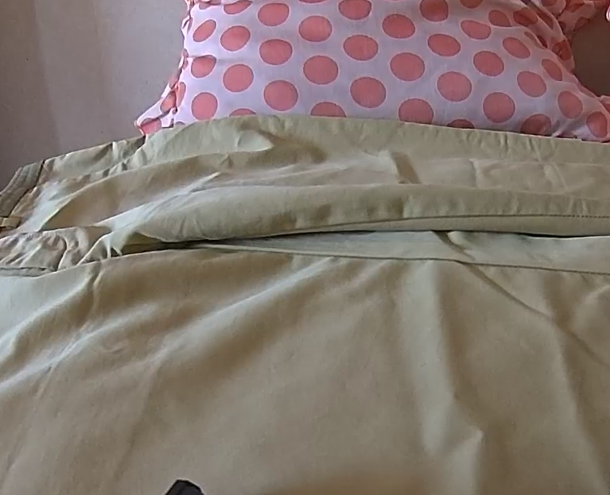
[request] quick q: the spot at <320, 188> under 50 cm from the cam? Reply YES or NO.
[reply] YES
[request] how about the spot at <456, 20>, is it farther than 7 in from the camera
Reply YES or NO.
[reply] YES
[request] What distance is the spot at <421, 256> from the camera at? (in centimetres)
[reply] 21.4
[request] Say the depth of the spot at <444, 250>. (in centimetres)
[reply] 21.6
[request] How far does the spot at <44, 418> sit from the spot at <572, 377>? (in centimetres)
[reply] 18.0
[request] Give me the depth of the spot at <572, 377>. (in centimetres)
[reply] 13.5
